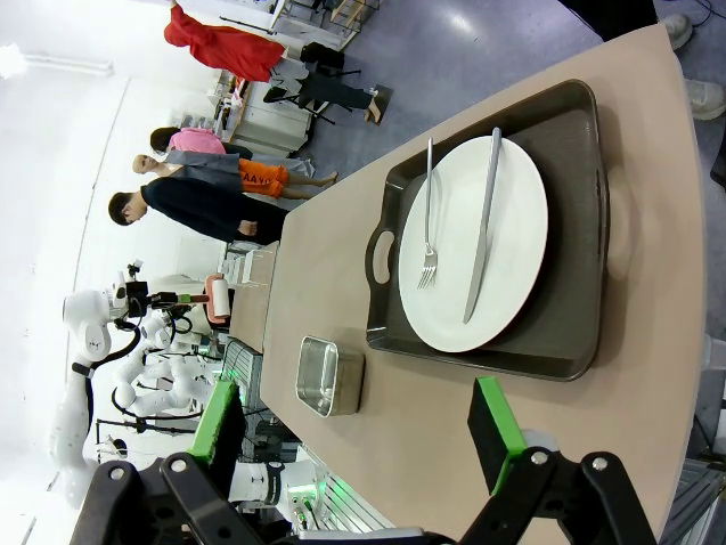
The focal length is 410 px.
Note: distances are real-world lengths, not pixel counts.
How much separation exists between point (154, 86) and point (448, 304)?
513.1 centimetres

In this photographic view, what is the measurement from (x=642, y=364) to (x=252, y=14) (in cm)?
411.8

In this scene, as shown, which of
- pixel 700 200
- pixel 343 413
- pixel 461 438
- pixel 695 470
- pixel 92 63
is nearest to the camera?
pixel 700 200

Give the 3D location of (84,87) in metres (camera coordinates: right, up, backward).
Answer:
(-3.348, 2.246, -3.840)

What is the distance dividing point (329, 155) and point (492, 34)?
6.791ft

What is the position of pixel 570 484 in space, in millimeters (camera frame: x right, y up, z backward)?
(58, -58, -94)

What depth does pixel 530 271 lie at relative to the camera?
0.38 meters

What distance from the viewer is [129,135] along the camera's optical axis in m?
4.11

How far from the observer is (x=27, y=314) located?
137.48 inches

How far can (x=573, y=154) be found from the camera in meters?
0.37

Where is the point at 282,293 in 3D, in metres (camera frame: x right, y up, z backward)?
(-0.233, -0.060, -1.177)

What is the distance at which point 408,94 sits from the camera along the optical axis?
99.15 inches

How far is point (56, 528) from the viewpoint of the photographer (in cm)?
267.6

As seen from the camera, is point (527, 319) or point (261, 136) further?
point (261, 136)

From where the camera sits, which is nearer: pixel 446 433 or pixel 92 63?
pixel 446 433

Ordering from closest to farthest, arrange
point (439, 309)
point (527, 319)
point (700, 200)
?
1. point (700, 200)
2. point (527, 319)
3. point (439, 309)

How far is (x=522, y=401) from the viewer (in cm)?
37.8

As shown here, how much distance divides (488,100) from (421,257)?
0.23 m

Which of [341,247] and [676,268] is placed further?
[341,247]

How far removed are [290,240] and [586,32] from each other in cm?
139.6

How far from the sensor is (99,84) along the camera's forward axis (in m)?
3.94

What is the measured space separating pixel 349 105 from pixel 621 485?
308.3cm

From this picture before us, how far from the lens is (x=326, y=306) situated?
0.87 metres
